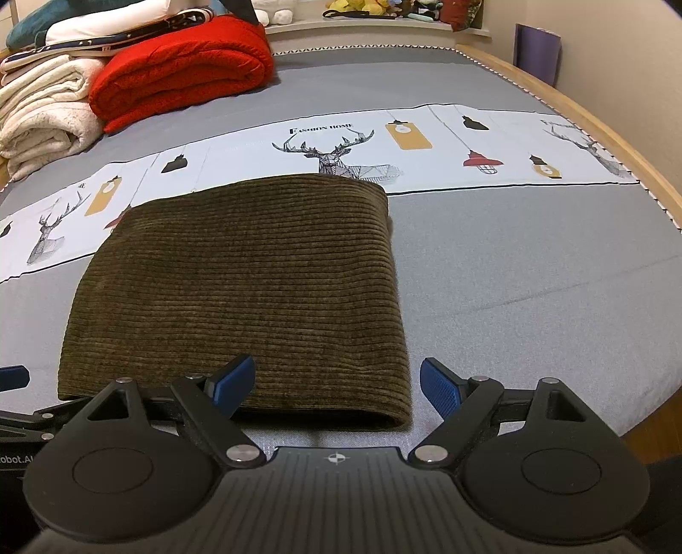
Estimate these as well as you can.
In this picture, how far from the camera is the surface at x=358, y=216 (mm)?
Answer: about 305mm
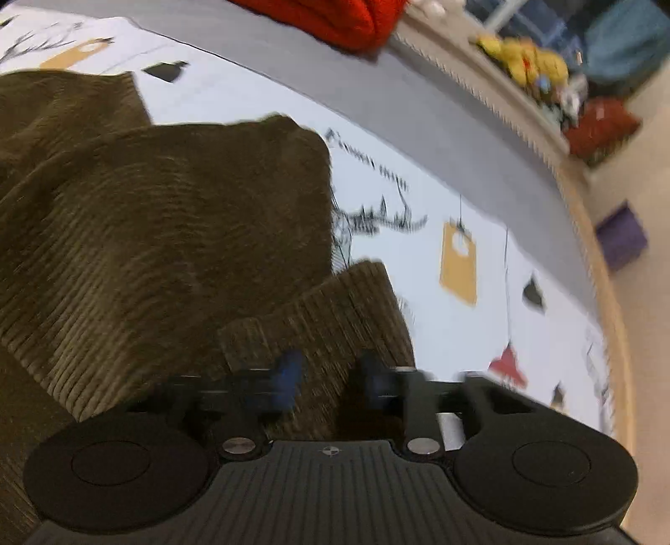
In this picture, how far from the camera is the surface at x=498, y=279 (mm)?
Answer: about 373mm
